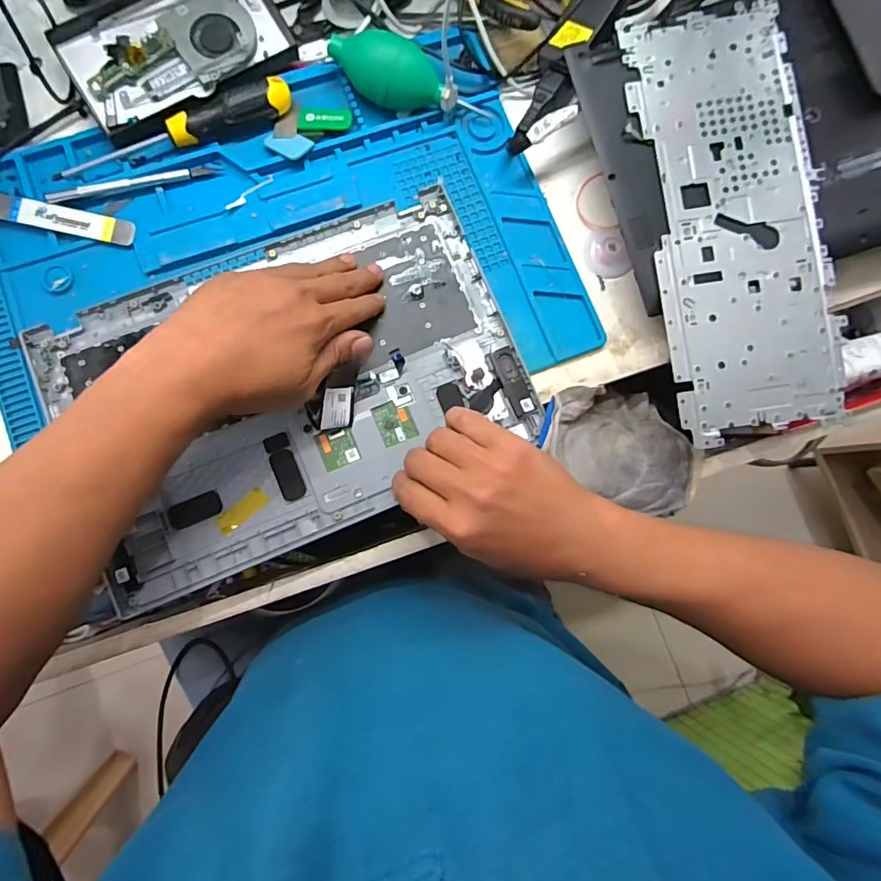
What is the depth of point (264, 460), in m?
0.37
